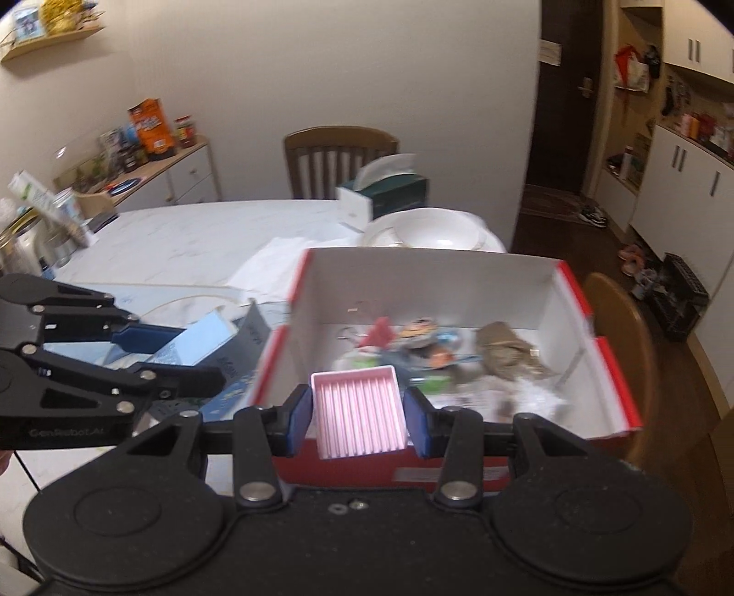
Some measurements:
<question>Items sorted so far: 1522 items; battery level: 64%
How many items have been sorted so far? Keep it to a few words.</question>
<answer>1522 items</answer>
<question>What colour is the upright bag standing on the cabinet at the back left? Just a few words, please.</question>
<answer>Orange</answer>
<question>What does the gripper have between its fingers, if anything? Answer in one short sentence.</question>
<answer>It is holding a small pink item with a ribbed face.</answer>
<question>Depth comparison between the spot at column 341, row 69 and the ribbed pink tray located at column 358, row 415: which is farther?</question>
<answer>spot at column 341, row 69</answer>
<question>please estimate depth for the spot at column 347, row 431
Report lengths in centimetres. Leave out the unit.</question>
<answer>14.4</answer>
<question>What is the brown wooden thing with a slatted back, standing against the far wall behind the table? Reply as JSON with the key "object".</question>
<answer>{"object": "chair"}</answer>
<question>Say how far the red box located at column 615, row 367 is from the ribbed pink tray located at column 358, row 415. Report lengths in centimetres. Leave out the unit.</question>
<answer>21.7</answer>
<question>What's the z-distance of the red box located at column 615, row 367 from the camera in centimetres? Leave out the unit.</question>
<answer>21.7</answer>
